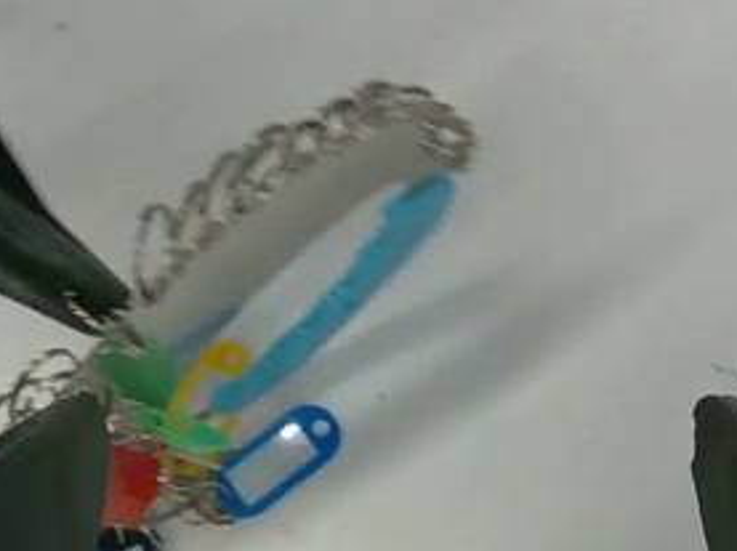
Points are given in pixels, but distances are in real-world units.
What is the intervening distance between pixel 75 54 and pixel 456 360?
19.0 centimetres

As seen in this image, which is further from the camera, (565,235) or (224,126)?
(224,126)

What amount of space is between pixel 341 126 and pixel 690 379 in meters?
0.18

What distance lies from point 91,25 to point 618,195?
0.698 feet

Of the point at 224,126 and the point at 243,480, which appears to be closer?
the point at 243,480

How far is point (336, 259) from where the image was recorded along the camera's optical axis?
0.37m

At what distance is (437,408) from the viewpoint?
35.6cm

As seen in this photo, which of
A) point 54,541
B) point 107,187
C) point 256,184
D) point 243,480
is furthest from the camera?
point 107,187

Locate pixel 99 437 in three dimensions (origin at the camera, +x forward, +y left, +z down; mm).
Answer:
(148, 38, 23)

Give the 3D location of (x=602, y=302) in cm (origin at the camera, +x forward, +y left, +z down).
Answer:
(36.0, -8.2, 0.9)

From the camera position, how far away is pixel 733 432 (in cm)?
13.3

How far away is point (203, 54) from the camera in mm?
402

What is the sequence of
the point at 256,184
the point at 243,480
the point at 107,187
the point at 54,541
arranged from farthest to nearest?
the point at 107,187, the point at 243,480, the point at 256,184, the point at 54,541

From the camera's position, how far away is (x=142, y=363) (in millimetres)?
239

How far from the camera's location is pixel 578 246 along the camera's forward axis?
0.37 m

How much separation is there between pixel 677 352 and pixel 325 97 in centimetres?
15.8

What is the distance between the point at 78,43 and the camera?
16.09 inches

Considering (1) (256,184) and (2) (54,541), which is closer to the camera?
(2) (54,541)

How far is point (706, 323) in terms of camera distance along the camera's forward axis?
1.163 ft

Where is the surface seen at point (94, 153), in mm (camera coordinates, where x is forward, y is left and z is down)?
(396, 103, -46)

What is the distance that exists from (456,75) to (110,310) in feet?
0.65

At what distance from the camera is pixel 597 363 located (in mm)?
355

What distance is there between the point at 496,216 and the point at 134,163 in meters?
0.14
